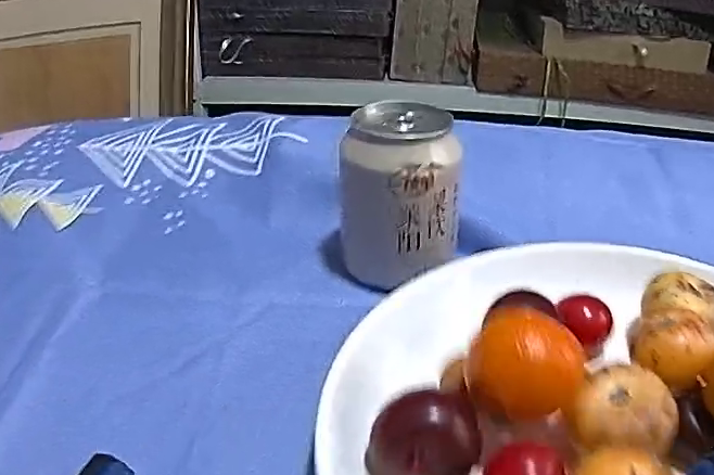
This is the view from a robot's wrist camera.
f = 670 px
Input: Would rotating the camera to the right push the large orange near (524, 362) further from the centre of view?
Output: no
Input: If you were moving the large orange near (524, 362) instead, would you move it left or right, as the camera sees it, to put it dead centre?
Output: left
